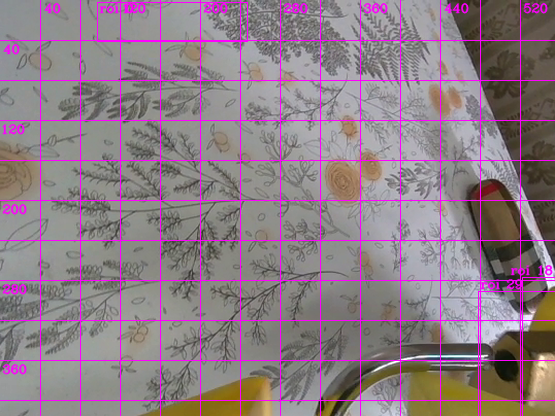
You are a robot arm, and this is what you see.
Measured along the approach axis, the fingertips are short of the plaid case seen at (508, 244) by 32.5 centimetres.
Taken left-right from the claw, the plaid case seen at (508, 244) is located 18.7 centimetres right.
